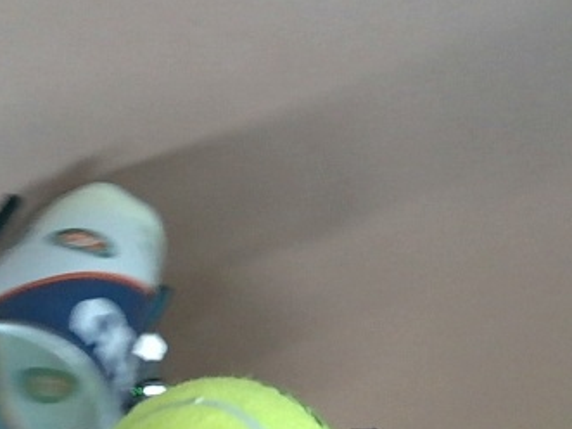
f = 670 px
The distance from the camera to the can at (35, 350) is 24 cm.
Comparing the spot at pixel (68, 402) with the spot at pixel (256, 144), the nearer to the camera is the spot at pixel (68, 402).
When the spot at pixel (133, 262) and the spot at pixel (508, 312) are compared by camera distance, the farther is the spot at pixel (508, 312).
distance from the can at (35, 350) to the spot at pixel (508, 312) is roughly 31 cm
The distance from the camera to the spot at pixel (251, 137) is 39 cm.
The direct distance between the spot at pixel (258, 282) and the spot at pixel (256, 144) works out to 9 cm.
